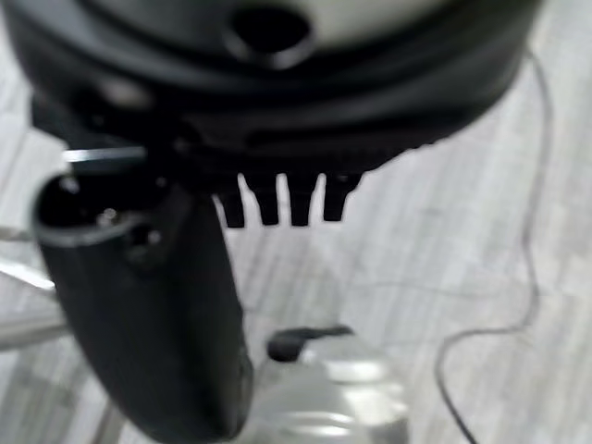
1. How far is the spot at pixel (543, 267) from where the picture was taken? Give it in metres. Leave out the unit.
0.629
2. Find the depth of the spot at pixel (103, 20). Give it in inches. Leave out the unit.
1.5
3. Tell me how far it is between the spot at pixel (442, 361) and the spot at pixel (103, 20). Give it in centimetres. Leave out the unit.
75.6
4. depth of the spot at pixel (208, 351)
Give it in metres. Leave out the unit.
0.076
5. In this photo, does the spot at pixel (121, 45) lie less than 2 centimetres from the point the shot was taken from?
no
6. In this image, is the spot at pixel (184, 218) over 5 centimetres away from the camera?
yes
